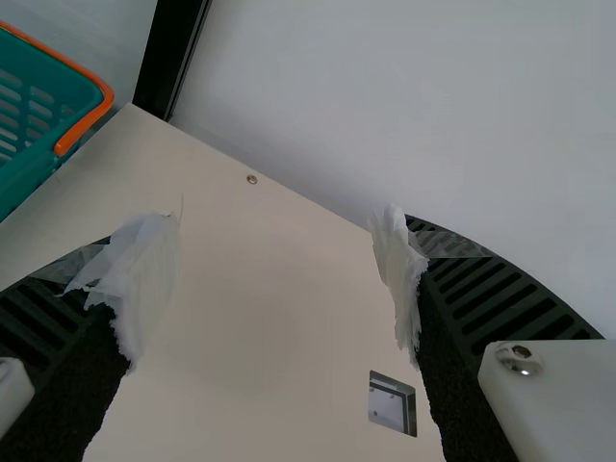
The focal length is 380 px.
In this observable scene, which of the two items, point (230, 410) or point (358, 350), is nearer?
point (230, 410)

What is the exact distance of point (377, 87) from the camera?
45.1 centimetres

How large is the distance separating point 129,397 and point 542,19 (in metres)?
0.518

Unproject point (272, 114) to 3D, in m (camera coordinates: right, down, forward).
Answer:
(-0.047, -0.144, 0.490)

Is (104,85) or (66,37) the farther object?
(66,37)

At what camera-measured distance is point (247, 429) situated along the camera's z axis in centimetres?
31.0

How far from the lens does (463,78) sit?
1.413ft

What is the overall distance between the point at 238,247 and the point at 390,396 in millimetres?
229

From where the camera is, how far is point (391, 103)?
0.461m

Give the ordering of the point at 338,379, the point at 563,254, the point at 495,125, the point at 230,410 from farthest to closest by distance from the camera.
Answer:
the point at 563,254
the point at 495,125
the point at 338,379
the point at 230,410

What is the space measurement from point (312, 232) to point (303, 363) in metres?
0.171

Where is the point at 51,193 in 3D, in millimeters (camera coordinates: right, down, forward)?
(-235, -28, 340)

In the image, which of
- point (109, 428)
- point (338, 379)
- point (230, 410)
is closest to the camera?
point (109, 428)

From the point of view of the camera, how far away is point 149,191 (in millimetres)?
395

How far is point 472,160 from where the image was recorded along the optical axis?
49.6 centimetres

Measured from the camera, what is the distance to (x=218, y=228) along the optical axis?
1.356ft

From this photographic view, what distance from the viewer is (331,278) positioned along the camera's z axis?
1.498 ft

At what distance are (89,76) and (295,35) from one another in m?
0.225

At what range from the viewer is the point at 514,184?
0.509 meters

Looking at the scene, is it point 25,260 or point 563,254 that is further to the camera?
point 563,254

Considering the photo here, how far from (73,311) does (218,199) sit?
361mm

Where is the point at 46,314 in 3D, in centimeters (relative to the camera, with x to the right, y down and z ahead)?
(-5.8, 2.0, 8.2)

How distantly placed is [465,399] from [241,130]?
0.485 meters
